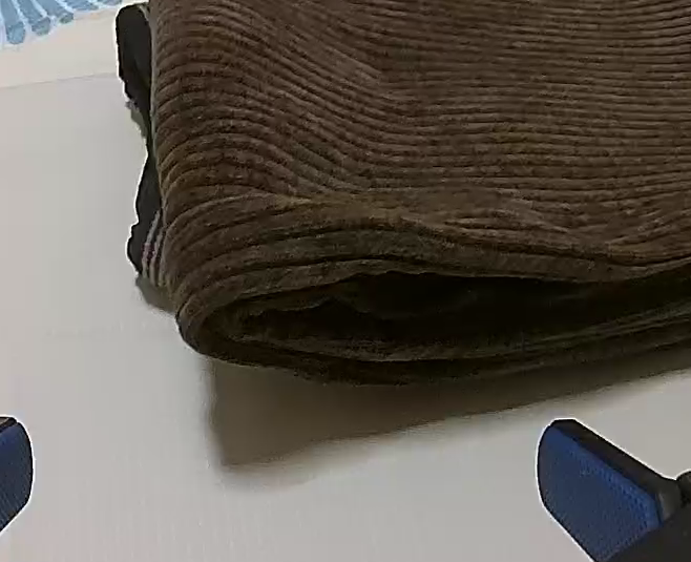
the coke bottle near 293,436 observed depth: No coke bottle visible
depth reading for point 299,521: 8.8 in
